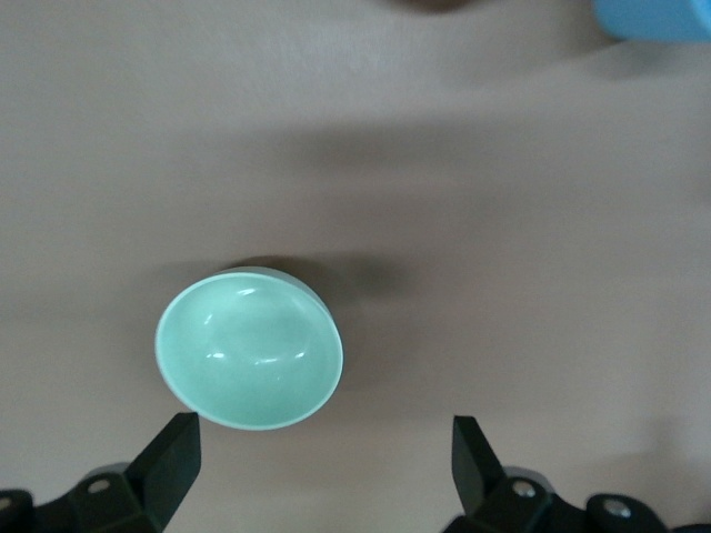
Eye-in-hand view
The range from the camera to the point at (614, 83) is 11.5 inches.
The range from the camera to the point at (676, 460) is 16.8 inches.
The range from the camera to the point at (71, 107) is 11.5 inches.
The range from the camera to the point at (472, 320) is 14.2 inches.
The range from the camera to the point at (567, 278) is 13.7 inches.
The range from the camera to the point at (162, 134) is 11.8 inches.
